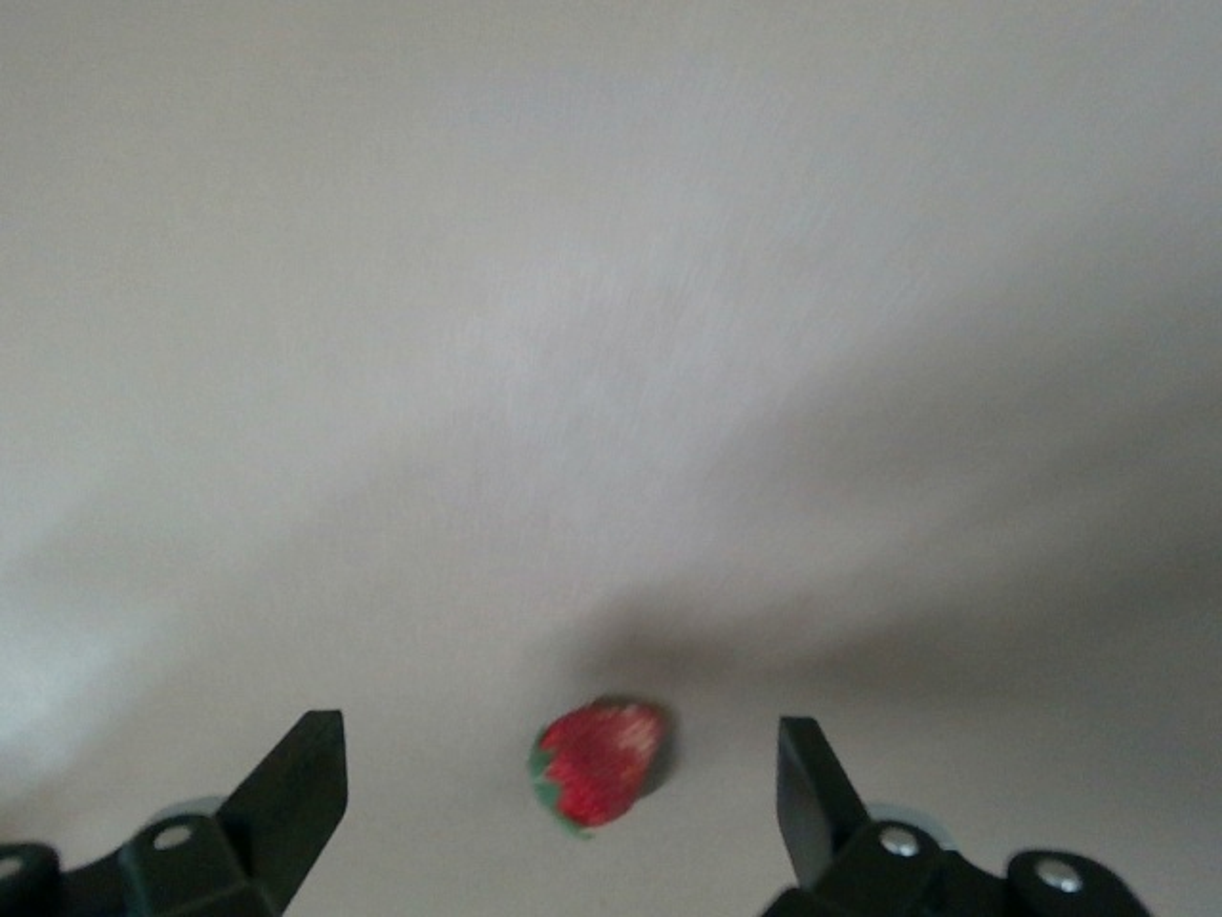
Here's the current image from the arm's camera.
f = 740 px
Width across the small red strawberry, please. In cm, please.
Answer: 2.9
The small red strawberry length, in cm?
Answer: 4.2
